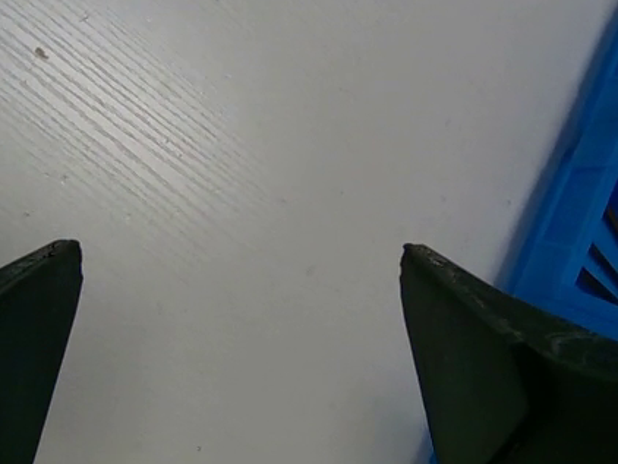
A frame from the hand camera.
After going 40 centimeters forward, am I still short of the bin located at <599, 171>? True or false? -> false
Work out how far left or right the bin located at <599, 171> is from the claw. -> right by 25.8 centimeters
